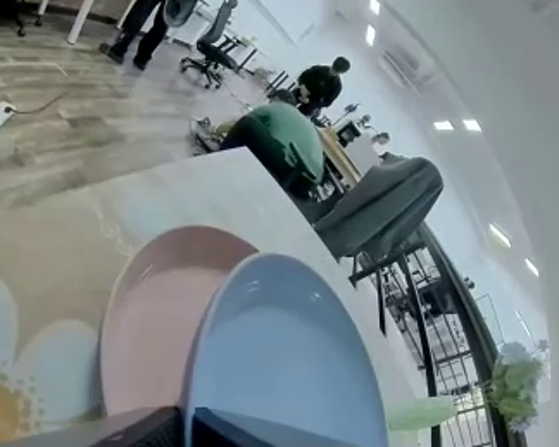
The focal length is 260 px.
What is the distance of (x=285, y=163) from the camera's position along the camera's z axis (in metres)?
1.541

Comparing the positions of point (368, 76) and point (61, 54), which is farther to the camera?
point (368, 76)

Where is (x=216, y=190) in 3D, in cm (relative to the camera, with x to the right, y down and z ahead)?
(-8.7, -4.8, 36.7)

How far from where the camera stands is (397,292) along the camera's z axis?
3.774 m

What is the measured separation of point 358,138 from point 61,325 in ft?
9.111

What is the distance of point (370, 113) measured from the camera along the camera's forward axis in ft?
16.342

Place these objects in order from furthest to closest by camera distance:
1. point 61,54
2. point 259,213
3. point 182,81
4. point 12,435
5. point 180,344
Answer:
point 182,81 → point 61,54 → point 259,213 → point 180,344 → point 12,435

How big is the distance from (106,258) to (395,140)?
541.9 cm

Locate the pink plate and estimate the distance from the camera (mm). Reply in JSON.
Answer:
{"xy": [149, 325], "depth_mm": 161}

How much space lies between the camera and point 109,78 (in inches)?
69.30

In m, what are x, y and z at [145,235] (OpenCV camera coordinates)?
(-0.122, 0.008, 0.220)

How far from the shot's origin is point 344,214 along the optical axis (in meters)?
1.330

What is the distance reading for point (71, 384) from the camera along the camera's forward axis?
0.329ft

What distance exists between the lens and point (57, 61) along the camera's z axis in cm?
140.2

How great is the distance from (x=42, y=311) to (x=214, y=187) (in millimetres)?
286

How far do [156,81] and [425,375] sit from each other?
5.173 metres

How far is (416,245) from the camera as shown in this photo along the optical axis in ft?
5.591
